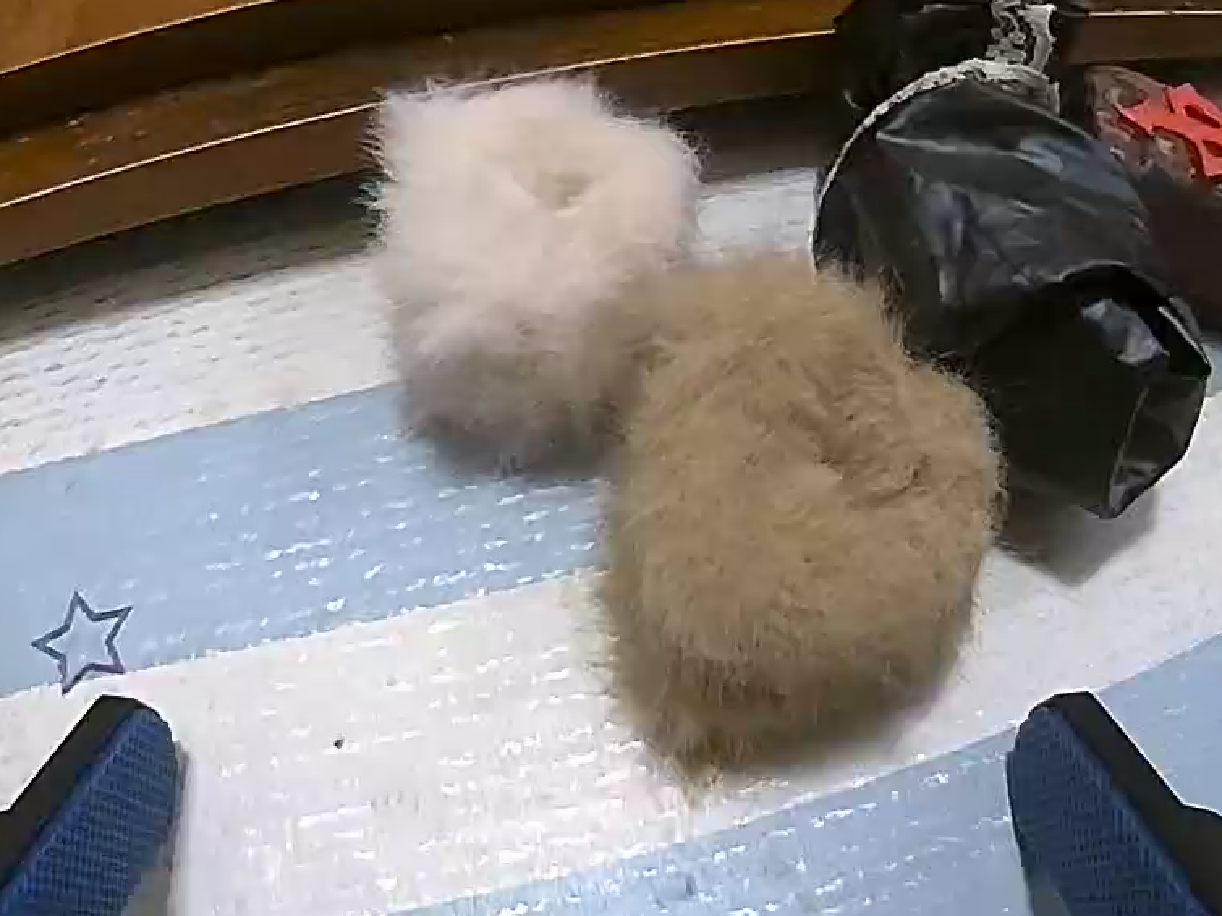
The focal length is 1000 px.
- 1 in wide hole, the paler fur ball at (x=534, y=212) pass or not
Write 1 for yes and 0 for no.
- 0
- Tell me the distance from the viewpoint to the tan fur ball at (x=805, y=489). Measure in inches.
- approximately 4 in
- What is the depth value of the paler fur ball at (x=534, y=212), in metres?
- approximately 0.12 m
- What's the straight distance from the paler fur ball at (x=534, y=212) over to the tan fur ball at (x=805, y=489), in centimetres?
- approximately 5 cm
